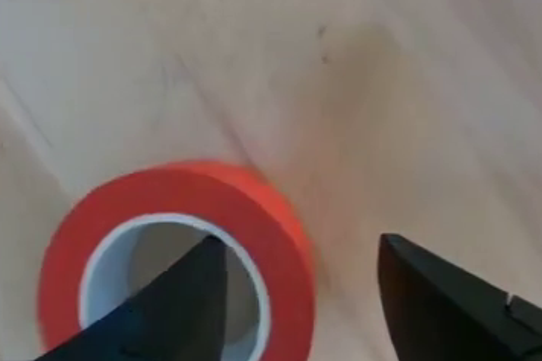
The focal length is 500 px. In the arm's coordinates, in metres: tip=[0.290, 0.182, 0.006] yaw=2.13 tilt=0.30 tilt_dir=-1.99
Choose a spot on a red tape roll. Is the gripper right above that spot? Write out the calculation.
Red tape roll: at (210, 195)
Spot straight below the gripper: (315, 261)
Gap right in the image ≈ -0.021 m
Gap up in the image ≈ 0.015 m
Image right, in the arm's axes = (cos(yaw), sin(yaw)) = (cos(2.13), sin(2.13)) = (-0.531, 0.848)
Image up, in the arm's axes = (-sin(yaw), cos(yaw)) = (-0.848, -0.531)
Move = gap right × image right + gap up × image up = -0.021 × (-0.531, 0.848) + 0.015 × (-0.848, -0.531) = (-0.002, -0.026) m
Target = tip + move = (0.290, 0.182) + (-0.002, -0.026) = (0.288, 0.156) m
Distance to move = √((-0.002)² + (-0.026)²) = 0.026 m
Lined up (within 0.02 m)? 0.026 ≥ 0.02, so no
